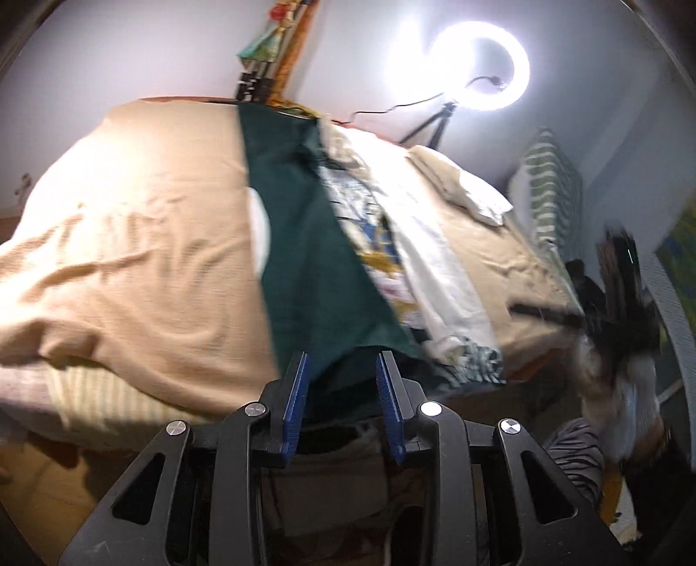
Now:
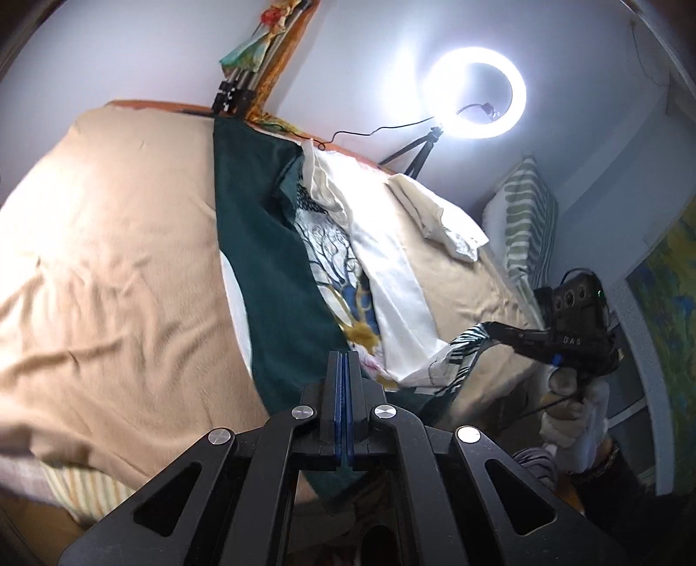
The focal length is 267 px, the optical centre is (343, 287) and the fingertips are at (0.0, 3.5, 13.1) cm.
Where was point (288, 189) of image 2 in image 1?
[309, 148]
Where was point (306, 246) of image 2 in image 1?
[327, 191]
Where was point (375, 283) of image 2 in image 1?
[395, 224]
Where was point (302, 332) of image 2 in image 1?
[320, 253]
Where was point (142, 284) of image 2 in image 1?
[175, 214]
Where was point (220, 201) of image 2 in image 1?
[249, 160]
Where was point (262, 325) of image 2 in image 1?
[284, 245]
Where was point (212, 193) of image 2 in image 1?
[241, 155]
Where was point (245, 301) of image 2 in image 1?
[269, 226]
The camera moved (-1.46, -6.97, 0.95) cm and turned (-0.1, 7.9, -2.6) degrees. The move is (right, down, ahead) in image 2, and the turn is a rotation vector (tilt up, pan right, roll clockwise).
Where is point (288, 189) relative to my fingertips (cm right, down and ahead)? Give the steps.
In image 1: (309, 148)
Lens distortion: too large to triangulate
Depth ≈ 32.6 cm
Right of the camera ≈ -7.2 cm
Down from the camera ≈ -12.8 cm
From the fingertips = (right, down, depth) - fingertips = (-7.2, -12.8, 32.6) - (0.0, 3.5, 13.1) = (-7.2, -16.3, 19.5) cm
Between the fingers? no
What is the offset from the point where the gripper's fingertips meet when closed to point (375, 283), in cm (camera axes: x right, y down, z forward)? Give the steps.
In image 1: (395, 224)
Lens distortion: small
With the camera's turn undone = (395, 224) rotated by (0.1, -7.9, 2.6) degrees = (360, 226)
Disparity in y = 226 - 283 = -57 px
Pixels from centre = 226 - 287 = -61 px
Depth = (focal length * move down - pixels from centre * move ahead) / disparity = (267 * (-6.97) - (-61) * 0.95) / (-57) = (-1860.99 - (-57.95)) / (-57) = -1803.04 / (-57) = 31.6 cm
Right of the camera = (x - centre x) * depth / focal length = (375 - 343) * 31.6 / 267 = 3.8 cm
Down from the camera = (y - centre y) * depth / focal length = (283 - 287) * 31.6 / 267 = -0.5 cm
From the fingertips = (right, down, depth) - fingertips = (3.8, -0.5, 31.6) - (0.0, 3.5, 13.1) = (3.8, -4.0, 18.5) cm
Between the fingers? no
